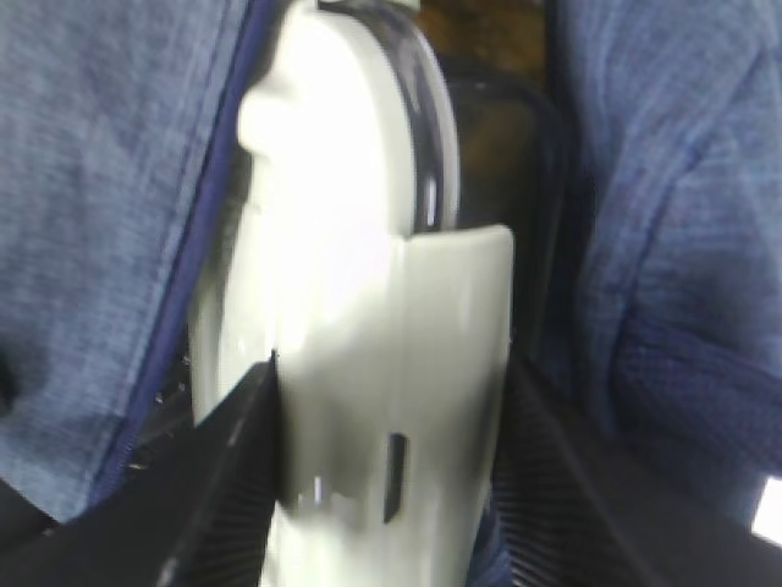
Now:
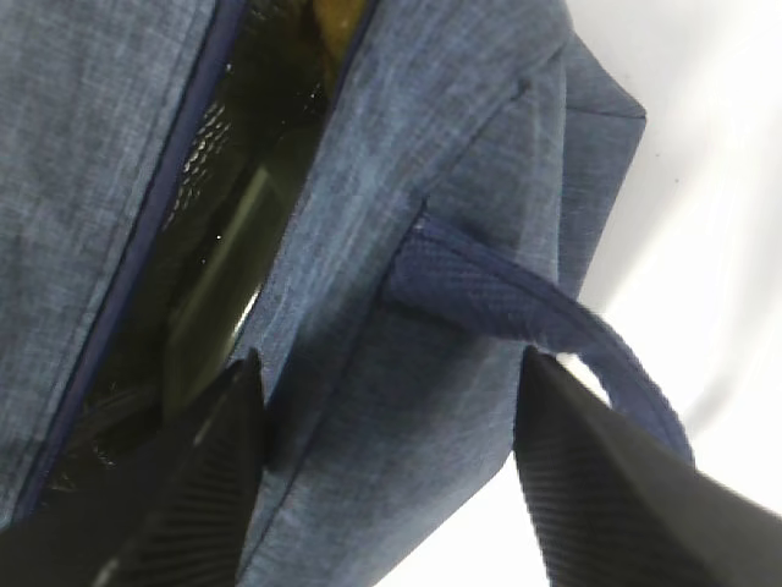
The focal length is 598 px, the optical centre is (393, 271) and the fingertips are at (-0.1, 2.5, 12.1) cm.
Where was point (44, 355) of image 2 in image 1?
[120, 315]
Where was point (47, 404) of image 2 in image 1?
[126, 373]
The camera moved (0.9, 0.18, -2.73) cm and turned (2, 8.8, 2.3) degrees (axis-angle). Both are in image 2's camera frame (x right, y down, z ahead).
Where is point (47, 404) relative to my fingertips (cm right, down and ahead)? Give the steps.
In image 1: (126, 373)
Lens distortion: small
Without the rotation = (126, 373) rotated by (-2, -8.8, -2.3) degrees = (10, 418)
Shift in x = 10 - 47 = -37 px
Pixels from centre = 10 - 393 = -383 px
Depth = (focal length * move right - pixels from centre * move ahead) / shift = (598 * 0.9 - (-383) * (-2.73)) / (-37) = (538.2 - 1045.59) / (-37) = -507.39 / (-37) = 13.7 cm
Right of the camera = (x - centre x) * depth / focal length = (47 - 393) * 13.7 / 598 = -7.9 cm
Down from the camera = (y - centre y) * depth / focal length = (404 - 271) * 13.7 / 598 = 3.0 cm
Offset = (right, down, depth) - fingertips = (-7.9, 3.0, 13.7) - (-0.1, 2.5, 12.1) = (-7.8, 0.5, 1.6) cm
Between the fingers? no
